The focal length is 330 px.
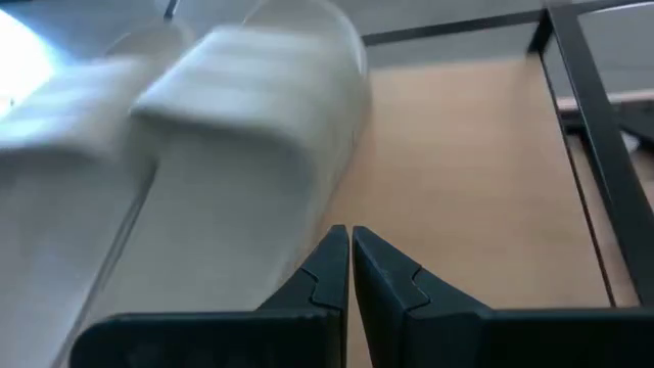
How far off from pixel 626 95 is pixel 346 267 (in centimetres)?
39.1

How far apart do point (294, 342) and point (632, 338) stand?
0.036 m

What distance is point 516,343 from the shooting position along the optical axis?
3.5cm

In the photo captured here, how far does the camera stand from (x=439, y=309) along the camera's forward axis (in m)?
0.059

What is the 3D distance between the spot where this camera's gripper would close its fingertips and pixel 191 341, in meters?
0.079

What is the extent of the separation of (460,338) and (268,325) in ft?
0.085

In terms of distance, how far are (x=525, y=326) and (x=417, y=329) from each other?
0.080ft

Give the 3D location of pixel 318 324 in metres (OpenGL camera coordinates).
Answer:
(-0.001, -0.015, -0.034)

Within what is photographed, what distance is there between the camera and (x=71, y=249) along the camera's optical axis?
16.0 centimetres

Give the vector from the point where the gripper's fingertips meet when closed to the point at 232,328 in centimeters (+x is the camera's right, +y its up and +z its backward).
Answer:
(-2.0, 0.4, 7.5)

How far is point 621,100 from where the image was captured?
31.3 centimetres

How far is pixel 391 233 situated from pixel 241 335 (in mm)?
152

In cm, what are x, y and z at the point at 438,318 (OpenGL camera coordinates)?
(1.7, -2.1, -5.1)

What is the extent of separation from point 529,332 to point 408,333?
2.8cm

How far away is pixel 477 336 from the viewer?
3.9 cm

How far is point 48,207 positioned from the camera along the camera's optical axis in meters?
0.169

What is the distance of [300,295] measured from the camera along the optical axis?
62mm

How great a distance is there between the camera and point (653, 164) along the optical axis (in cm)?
27.9

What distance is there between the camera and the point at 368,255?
0.084m

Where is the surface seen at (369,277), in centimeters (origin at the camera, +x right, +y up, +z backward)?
(1.1, -2.4, -8.4)
